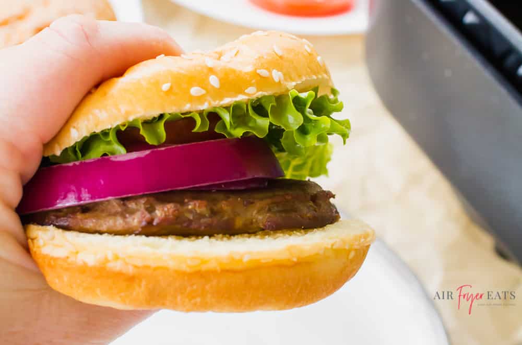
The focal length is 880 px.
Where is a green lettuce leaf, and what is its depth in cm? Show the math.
Position in the image: (240, 119)
Edge pixels: (50, 157), (348, 126)
Size in pixels = √((348 - 50)² + (157 - 126)²) = 300 px
Physical size ≈ 9.3 cm
Distance = focal length × physical size / size in pixels = 880 × 9.3 / 300 = 27.3 cm
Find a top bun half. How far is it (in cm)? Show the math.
Position in the image: (198, 83)
Edge pixels: (45, 146), (317, 54)
Size in pixels = √((317 - 45)² + (146 - 54)²) = 287 px
Physical size ≈ 8.6 cm
Distance = focal length × physical size / size in pixels = 880 × 8.6 / 287 = 26.4 cm
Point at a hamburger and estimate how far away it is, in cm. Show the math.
Position in the image: (197, 186)
Edge pixels: (27, 233), (348, 133)
Size in pixels = √((348 - 27)² + (233 - 133)²) = 336 px
Physical size ≈ 10.1 cm
Distance = focal length × physical size / size in pixels = 880 × 10.1 / 336 = 26.5 cm
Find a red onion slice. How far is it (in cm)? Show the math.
Position in the image: (152, 174)
Edge pixels: (25, 190), (273, 157)
Size in pixels = √((273 - 25)² + (190 - 157)²) = 250 px
Physical size ≈ 7.6 cm
Distance = focal length × physical size / size in pixels = 880 × 7.6 / 250 = 26.8 cm
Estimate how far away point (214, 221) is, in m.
0.264
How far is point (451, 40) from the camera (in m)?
0.364
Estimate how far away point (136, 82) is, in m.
0.262
